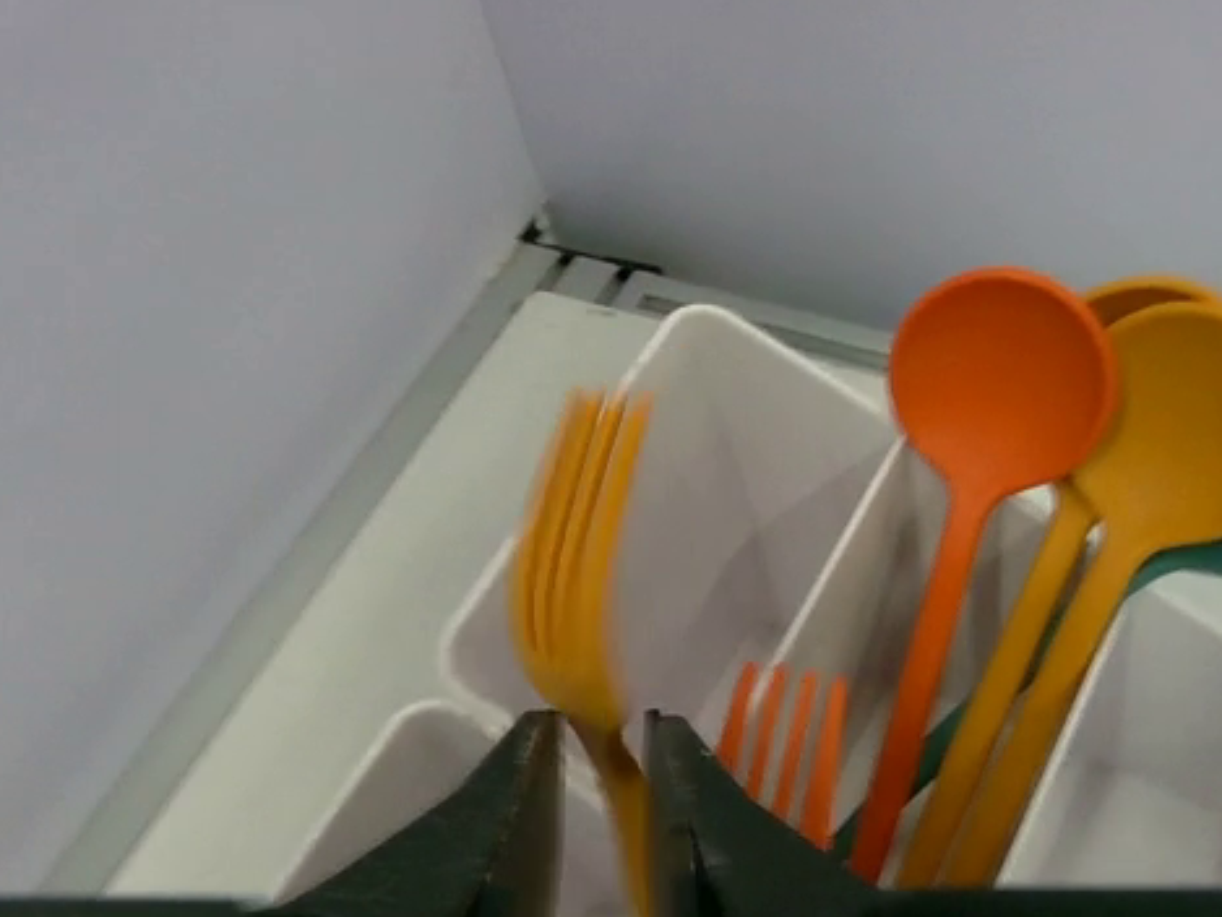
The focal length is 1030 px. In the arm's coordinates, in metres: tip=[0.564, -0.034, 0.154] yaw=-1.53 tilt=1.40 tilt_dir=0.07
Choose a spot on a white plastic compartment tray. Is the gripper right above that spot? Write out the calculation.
White plastic compartment tray: at (741, 509)
Where the gripper would land: (598, 738)
Error right in the image: about 0.019 m
Error up in the image: about 0.093 m
Image right, in the arm's axes = (cos(yaw), sin(yaw)) = (cos(-1.53), sin(-1.53)) = (0.041, -0.999)
Image up, in the arm's axes = (-sin(yaw), cos(yaw)) = (0.999, 0.041)
Move = error right * image right + error up * image up = 0.019 * (0.041, -0.999) + 0.093 * (0.999, 0.041) = (0.094, -0.015) m
Goal = tip + move = (0.564, -0.034) + (0.094, -0.015) = (0.658, -0.049) m
Length of the move = sqrt(0.094^2 + (-0.015)^2) = 0.095 m
Lined up (within 0.02 m)? 0.095 >= 0.02, so no
